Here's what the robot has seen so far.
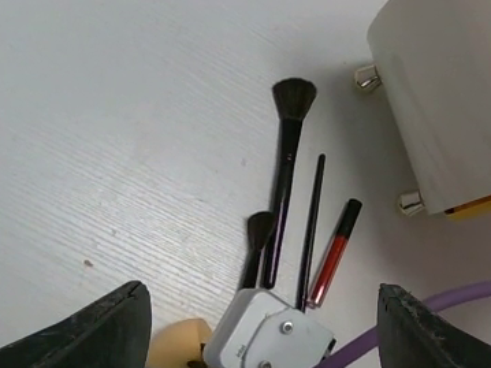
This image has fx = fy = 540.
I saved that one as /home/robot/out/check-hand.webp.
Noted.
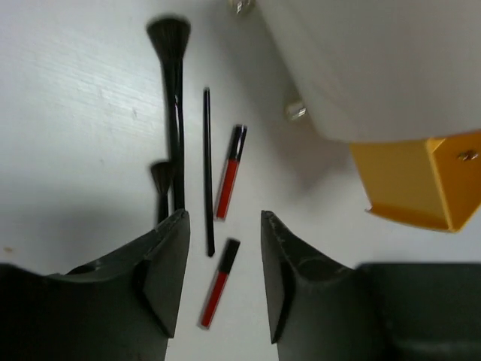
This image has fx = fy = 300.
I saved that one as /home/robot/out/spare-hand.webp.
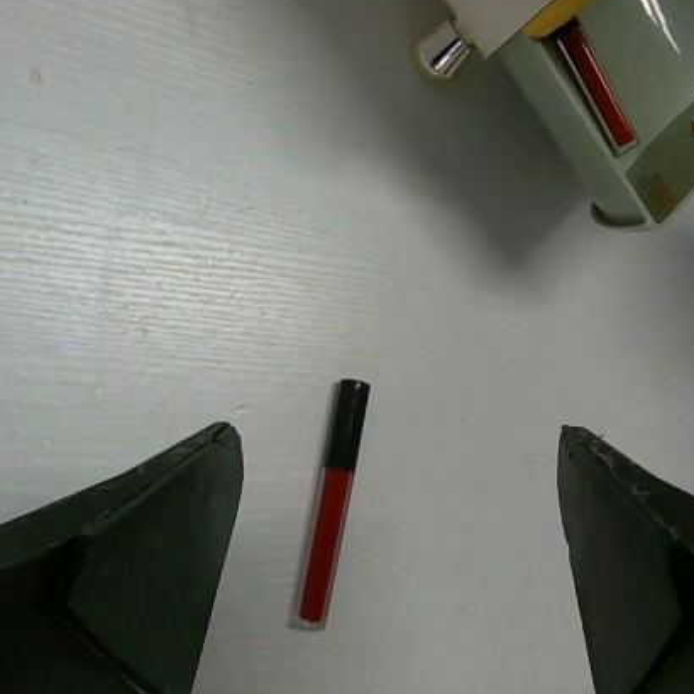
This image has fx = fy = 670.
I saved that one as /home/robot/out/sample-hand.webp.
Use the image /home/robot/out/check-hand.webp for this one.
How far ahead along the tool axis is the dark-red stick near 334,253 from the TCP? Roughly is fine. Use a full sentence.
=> In the gripper's forward direction, the gap from the tips to the dark-red stick near 334,253 measures 0.21 m.
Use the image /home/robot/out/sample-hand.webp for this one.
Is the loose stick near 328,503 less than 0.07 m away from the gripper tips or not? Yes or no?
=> no
